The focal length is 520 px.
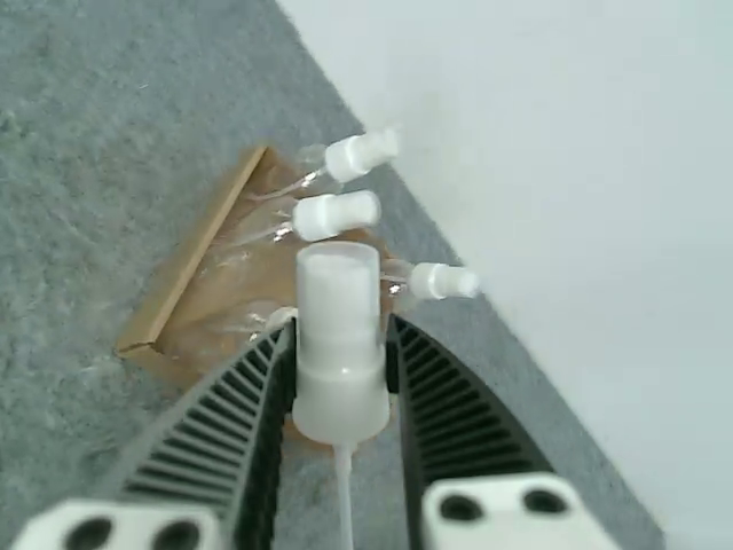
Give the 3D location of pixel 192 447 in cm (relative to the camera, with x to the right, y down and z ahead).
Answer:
(-3.0, 2.9, 8.9)

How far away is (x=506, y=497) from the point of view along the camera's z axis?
2.98 inches

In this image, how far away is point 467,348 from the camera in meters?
0.46

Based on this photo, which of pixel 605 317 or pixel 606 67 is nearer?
pixel 606 67

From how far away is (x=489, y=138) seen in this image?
44.4cm

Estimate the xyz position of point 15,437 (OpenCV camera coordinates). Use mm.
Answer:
(-171, 77, 251)

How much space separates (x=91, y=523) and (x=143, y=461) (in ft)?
0.05

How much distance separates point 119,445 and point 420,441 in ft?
0.79

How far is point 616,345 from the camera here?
0.52m

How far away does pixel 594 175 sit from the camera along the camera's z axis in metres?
0.42

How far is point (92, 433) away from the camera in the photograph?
0.889ft

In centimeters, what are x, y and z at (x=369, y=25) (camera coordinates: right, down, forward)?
(0.3, -20.9, 43.0)

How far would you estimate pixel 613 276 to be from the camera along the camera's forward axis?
0.47 metres

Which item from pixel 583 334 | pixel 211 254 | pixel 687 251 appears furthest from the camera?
pixel 583 334

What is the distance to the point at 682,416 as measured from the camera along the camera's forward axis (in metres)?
0.55

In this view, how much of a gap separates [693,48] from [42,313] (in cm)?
41.4

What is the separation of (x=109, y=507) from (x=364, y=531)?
0.31 metres

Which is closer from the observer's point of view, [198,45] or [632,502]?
[198,45]

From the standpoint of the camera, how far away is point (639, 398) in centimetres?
55.6

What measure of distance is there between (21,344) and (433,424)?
0.25m

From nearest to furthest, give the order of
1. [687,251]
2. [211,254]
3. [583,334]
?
[211,254], [687,251], [583,334]

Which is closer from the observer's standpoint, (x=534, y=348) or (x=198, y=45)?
(x=198, y=45)

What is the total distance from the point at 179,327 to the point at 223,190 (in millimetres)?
87
